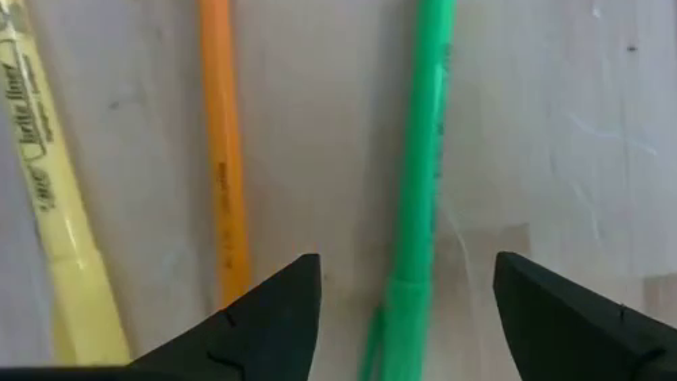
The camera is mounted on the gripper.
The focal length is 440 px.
In this image, the slim yellow pen at [88, 334] sits on the gripper's left.
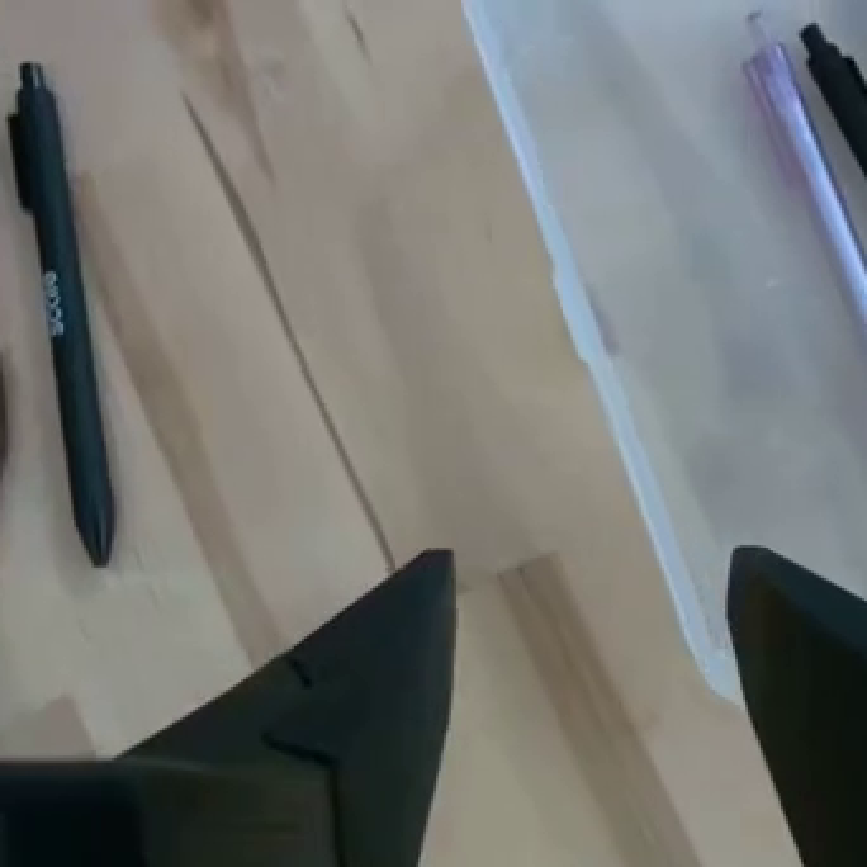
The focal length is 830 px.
In this image, the dark pen at [34, 122] sits on the gripper's left.
